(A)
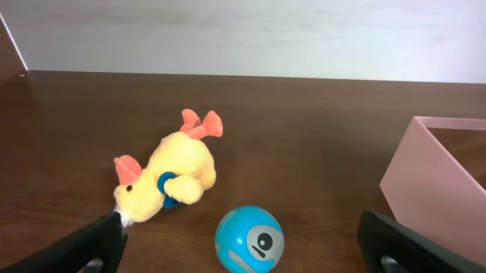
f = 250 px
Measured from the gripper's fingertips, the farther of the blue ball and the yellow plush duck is the yellow plush duck.
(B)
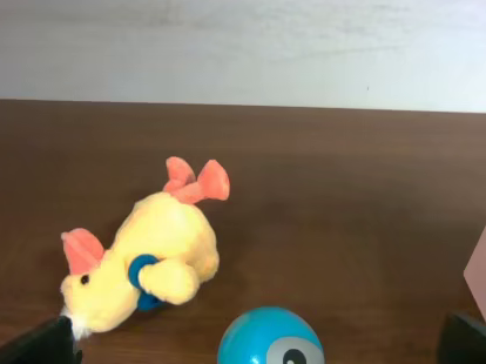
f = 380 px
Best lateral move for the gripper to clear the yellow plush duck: right.
